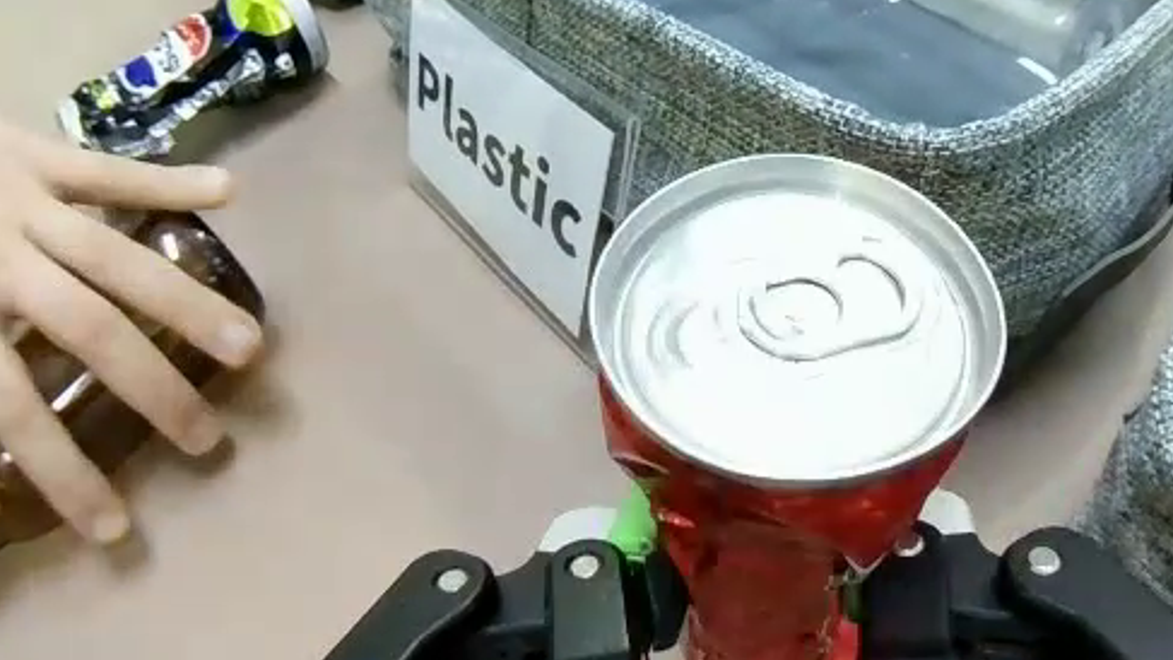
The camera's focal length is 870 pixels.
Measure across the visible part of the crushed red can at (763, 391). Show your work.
Physical size ~ 6.0 cm
Edges: (679, 568), (871, 169)
Size in the image = sqrt((871 - 679)**2 + (568 - 169)**2) = 443 px
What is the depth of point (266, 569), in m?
0.220
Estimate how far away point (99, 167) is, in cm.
25.1
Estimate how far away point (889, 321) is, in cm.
10.0
